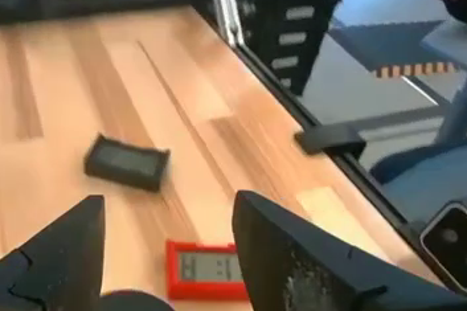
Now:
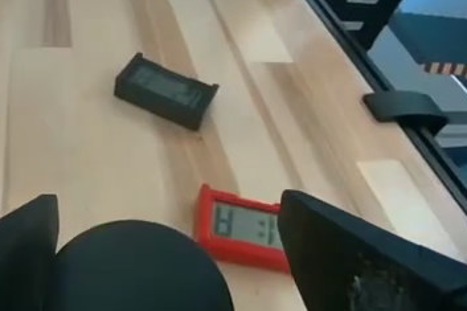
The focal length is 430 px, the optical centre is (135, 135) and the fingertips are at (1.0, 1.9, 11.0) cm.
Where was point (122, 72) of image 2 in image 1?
[88, 152]
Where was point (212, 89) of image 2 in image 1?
[165, 153]
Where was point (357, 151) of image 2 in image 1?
[295, 185]
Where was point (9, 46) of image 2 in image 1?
out of view
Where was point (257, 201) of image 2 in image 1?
[214, 245]
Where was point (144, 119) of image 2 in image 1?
[113, 190]
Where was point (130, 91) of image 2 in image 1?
[98, 168]
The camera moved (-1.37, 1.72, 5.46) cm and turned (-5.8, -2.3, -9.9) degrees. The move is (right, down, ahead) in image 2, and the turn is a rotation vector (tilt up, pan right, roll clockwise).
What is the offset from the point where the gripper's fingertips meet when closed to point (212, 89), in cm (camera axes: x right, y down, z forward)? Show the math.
In image 1: (165, 153)
Lens distortion: small
Corrected for the turn = (165, 153) rotated by (5.8, 2.3, 9.9) degrees = (183, 116)
Disparity in x = 183 - 212 = -29 px
Pixels from centre = 183 - 135 = 48 px
Depth = (focal length × move right - pixels from centre × move ahead) / disparity = (430 × (-1.37) - 48 × 5.46) / (-29) = (-589.1 - 262.08) / (-29) = -851.18 / (-29) = 29.4 cm
Right of the camera = (x - centre x) × depth / focal length = (212 - 135) × 29.4 / 430 = 5.3 cm
Down from the camera = (y - centre y) × depth / focal length = (89 - 135) × 29.4 / 430 = -3.1 cm
From the fingertips = (right, down, depth) - fingertips = (5.3, -3.1, 29.4) - (1.0, 1.9, 11.0) = (4.3, -5.0, 18.4) cm
Is that point where the fingertips would close? no
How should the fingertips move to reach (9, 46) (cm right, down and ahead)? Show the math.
In image 1: out of view, so can't triangulate
Estimated depth ≈ 31.3 cm
Right of the camera = (x - centre x) × depth / focal length = (9 - 135) × 31.3 / 430 = -9.2 cm
Down from the camera = (y - centre y) × depth / focal length = (46 - 135) × 31.3 / 430 = -6.5 cm
From the fingertips = (right, down, depth) - fingertips = (-9.2, -6.5, 31.3) - (1.0, 1.9, 11.0) = (-10.2, -8.4, 20.3) cm
Is that point where the fingertips would close? no
